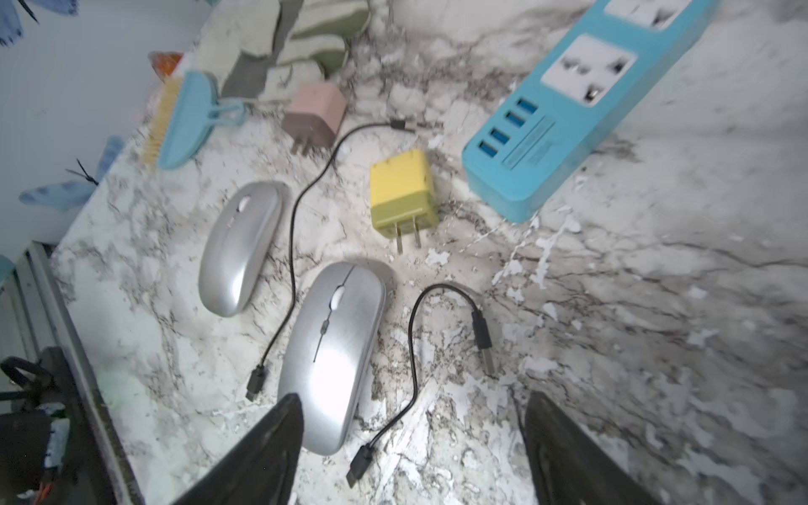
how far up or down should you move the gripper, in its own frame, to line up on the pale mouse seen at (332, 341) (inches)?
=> Down: 1.3 inches.
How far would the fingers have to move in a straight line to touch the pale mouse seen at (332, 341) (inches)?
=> 3.5 inches.
